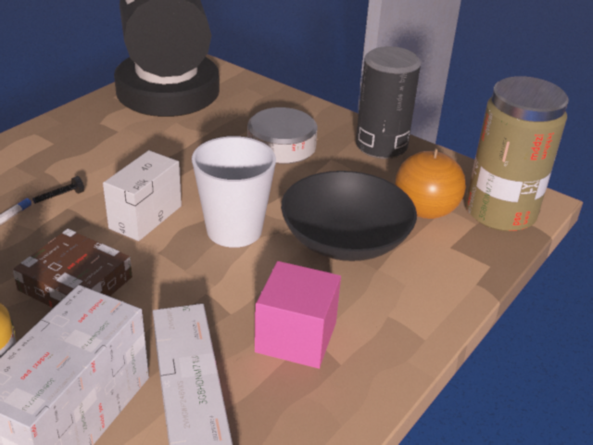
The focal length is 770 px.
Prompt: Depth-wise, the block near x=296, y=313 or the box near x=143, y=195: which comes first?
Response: block

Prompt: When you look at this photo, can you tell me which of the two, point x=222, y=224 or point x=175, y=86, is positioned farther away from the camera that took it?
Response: point x=175, y=86

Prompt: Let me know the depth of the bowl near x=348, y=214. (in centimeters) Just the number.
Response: 84.4

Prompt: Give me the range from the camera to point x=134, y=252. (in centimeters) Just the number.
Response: 78.3

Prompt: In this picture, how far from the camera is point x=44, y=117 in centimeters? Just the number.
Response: 99.0

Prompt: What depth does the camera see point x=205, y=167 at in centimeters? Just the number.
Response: 79.2

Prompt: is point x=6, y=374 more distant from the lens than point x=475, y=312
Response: no

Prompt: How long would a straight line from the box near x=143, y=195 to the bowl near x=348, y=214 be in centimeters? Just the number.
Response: 22.3

